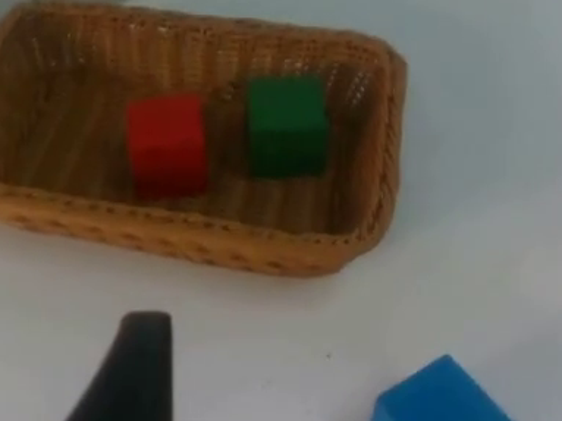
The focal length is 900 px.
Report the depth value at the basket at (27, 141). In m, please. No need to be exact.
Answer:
0.65m
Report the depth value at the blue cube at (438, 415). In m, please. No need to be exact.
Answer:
0.45m
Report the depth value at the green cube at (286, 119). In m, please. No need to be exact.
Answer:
0.58m
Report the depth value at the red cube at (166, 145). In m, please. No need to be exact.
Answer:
0.57m
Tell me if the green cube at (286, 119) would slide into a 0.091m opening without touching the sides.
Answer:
yes
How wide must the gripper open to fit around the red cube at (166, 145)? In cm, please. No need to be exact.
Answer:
5cm
